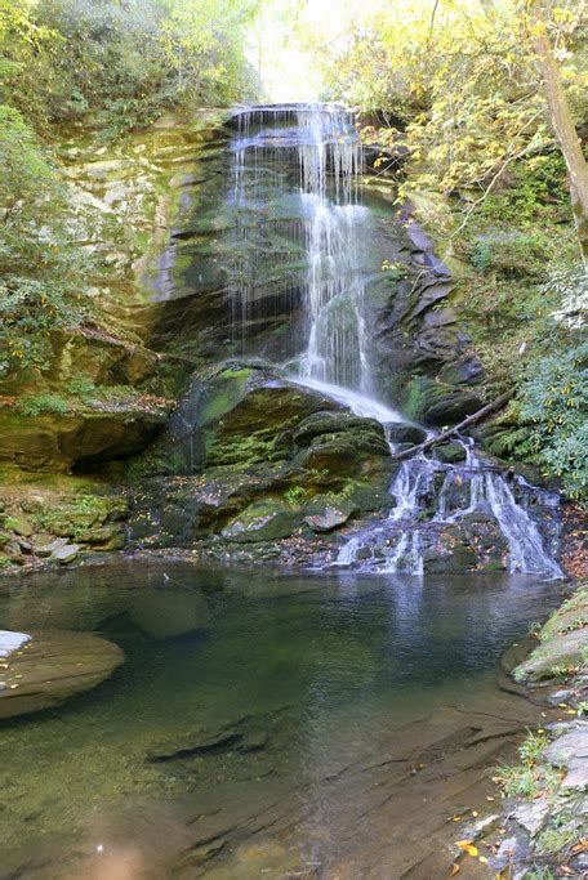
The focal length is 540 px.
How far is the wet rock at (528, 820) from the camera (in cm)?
246.1
